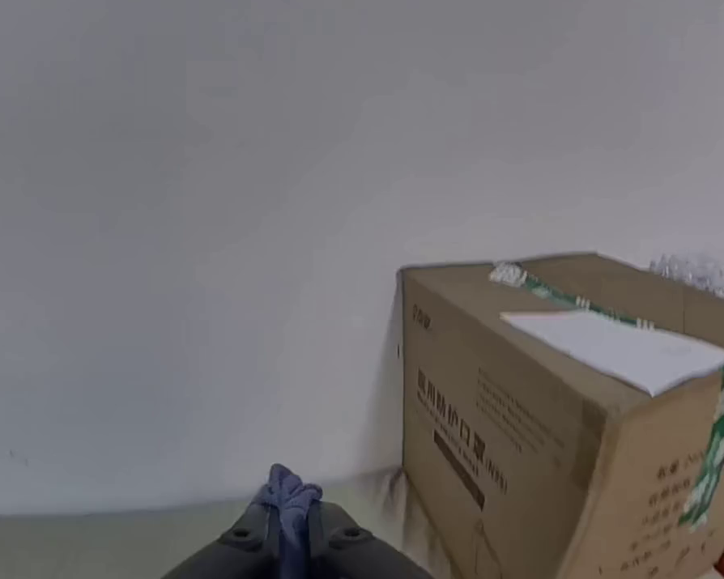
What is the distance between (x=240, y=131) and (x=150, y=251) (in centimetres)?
28.6

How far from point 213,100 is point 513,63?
642 millimetres

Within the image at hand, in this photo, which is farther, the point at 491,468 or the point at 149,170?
the point at 149,170

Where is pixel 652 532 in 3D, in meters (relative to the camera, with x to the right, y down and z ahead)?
(0.423, 0.324, 0.511)

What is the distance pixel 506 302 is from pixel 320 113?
48.2 cm

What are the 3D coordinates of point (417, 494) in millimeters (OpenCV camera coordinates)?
(139, 465, 987)

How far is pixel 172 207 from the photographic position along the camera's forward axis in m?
0.802

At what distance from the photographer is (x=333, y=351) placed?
968 mm

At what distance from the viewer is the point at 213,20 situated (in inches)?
29.01

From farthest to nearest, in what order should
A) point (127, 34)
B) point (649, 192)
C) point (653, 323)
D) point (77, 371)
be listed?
1. point (649, 192)
2. point (77, 371)
3. point (127, 34)
4. point (653, 323)

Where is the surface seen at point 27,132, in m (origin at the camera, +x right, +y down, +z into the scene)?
(-0.616, -0.314, 0.681)

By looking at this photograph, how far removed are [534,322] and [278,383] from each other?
54.8 centimetres

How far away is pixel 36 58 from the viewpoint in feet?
2.134

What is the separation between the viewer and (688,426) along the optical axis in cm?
46.5

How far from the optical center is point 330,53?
2.669 ft

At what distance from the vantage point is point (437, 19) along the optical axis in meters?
0.850

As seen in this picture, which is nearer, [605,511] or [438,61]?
[605,511]

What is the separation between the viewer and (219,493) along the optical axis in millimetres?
976

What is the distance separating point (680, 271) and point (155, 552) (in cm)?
157.4

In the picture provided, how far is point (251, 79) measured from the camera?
786 mm

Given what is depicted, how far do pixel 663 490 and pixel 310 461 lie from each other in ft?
2.505

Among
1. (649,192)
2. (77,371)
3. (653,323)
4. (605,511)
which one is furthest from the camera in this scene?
(649,192)
